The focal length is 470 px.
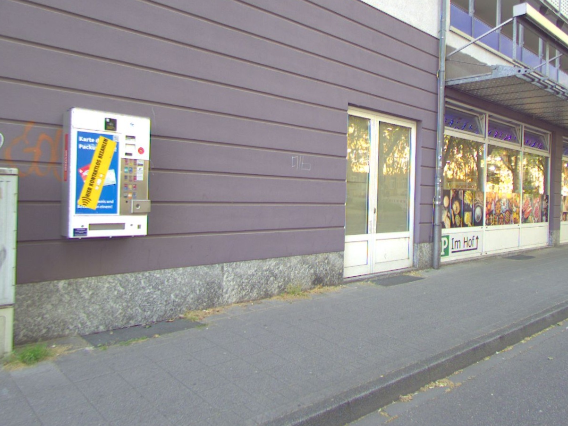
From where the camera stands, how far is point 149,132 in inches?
168

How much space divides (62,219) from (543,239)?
11.8 meters

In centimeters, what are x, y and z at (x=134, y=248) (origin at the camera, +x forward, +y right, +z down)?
(447, -141, 32)

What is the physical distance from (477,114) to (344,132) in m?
4.86

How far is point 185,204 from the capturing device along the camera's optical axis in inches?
190

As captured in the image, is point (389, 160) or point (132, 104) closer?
point (132, 104)

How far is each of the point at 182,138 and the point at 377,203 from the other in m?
3.51

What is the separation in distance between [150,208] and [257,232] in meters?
1.55

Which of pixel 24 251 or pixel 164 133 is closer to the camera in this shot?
pixel 24 251

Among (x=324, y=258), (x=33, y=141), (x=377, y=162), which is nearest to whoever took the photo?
(x=33, y=141)

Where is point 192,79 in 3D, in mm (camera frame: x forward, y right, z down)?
(4792, -934, -1328)

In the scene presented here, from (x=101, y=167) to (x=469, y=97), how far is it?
7.27 metres

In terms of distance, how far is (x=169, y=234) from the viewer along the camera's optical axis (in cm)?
470

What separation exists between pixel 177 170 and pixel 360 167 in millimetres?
3143

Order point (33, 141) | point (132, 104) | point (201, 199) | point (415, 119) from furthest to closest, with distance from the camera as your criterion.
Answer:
point (415, 119) → point (201, 199) → point (132, 104) → point (33, 141)

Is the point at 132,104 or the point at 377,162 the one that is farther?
the point at 377,162

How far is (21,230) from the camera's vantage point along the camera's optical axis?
3.81 m

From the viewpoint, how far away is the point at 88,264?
4.17 m

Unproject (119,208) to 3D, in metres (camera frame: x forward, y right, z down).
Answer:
(4.10, -1.42, -0.03)

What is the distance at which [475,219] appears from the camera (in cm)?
939

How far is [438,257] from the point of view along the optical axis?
318 inches

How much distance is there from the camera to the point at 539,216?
468 inches

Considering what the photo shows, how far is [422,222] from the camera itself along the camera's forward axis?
25.9 ft
